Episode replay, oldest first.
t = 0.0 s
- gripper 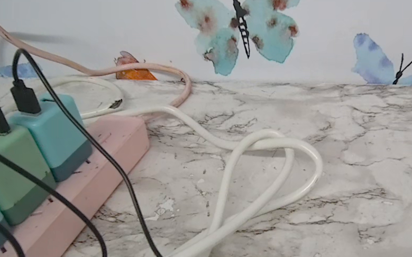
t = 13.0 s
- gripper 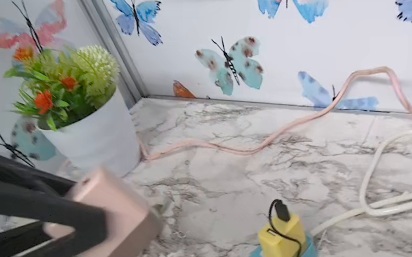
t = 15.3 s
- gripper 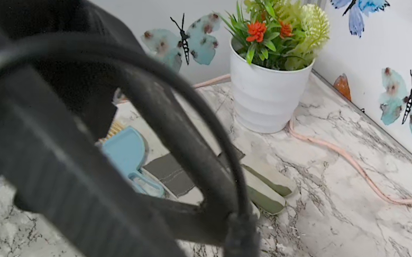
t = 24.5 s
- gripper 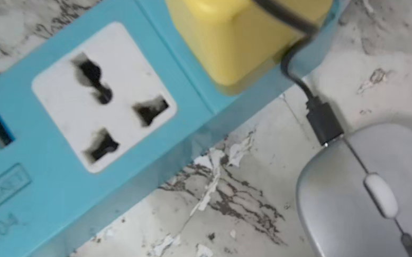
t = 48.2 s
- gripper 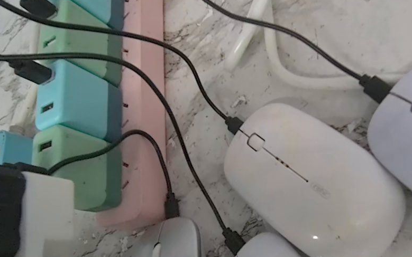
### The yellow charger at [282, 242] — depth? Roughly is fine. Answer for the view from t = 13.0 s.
0.31m

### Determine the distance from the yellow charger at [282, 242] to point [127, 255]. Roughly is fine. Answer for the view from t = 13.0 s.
0.16m

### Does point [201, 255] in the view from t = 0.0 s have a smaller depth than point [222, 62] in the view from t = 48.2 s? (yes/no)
yes

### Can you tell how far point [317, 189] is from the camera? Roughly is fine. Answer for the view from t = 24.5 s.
0.12m

